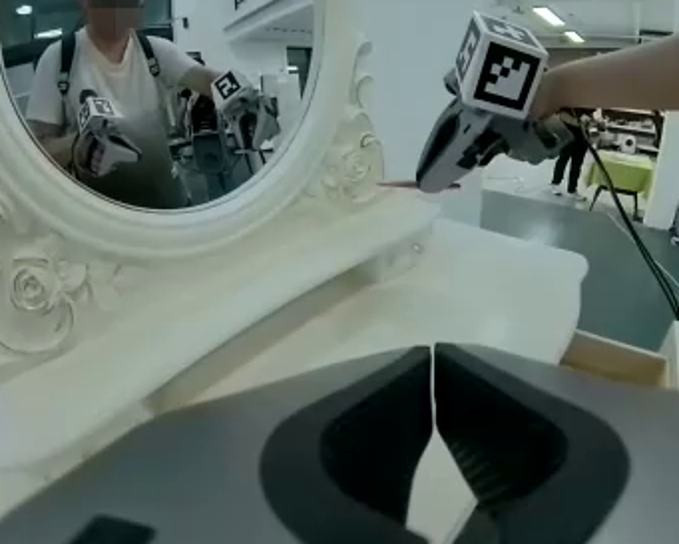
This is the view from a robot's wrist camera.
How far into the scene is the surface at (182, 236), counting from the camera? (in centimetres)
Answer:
The depth is 39.3 cm.
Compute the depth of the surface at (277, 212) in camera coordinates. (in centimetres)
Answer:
That's 47.1 cm.
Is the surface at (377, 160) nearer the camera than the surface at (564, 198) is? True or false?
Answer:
true
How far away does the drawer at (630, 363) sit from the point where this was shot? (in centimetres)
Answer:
Somewhere near 36.1 cm.
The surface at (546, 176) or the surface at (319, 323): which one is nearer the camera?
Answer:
The closer one is the surface at (319, 323).
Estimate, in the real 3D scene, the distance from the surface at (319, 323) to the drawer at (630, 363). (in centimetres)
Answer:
About 51.9 cm.
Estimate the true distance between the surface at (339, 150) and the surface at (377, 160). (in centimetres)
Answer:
approx 9.3 cm
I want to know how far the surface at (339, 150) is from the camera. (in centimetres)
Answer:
About 50.5 cm.
